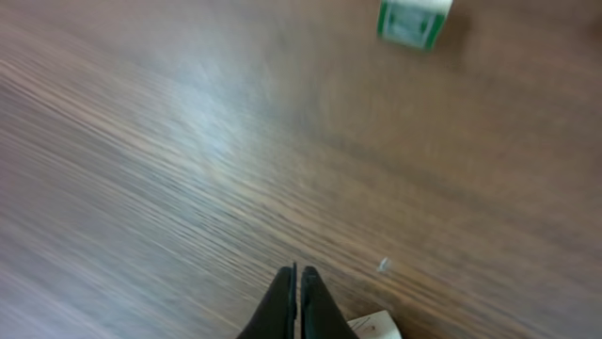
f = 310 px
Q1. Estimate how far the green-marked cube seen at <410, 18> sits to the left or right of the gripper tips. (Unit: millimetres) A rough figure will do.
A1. Right by 53 mm

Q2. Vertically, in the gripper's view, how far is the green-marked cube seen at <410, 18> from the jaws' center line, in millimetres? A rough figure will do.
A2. Up by 76 mm

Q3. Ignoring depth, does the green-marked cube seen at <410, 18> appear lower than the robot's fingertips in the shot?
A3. No

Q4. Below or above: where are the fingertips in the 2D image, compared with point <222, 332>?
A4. Above

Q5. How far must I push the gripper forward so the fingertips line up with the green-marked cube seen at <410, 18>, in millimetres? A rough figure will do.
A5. 89 mm

